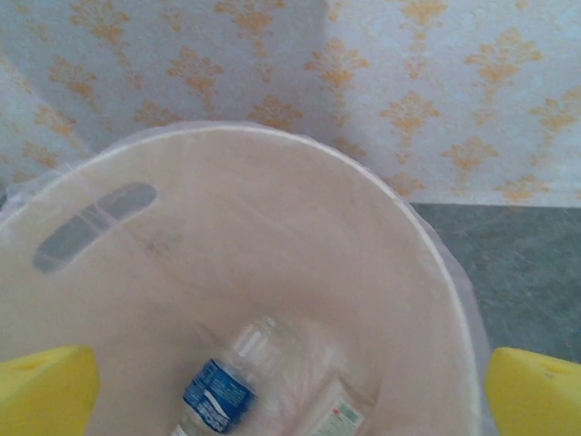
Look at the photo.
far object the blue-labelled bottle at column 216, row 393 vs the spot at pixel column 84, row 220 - The blue-labelled bottle at column 216, row 393.
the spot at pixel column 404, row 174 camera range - 48 cm.
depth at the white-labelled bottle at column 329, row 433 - 34 cm.
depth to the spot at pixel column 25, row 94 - 45 cm.
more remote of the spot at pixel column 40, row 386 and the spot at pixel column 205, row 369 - The spot at pixel column 205, row 369.
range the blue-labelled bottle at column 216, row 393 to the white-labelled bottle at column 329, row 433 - 11 cm.
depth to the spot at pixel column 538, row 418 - 8 cm.
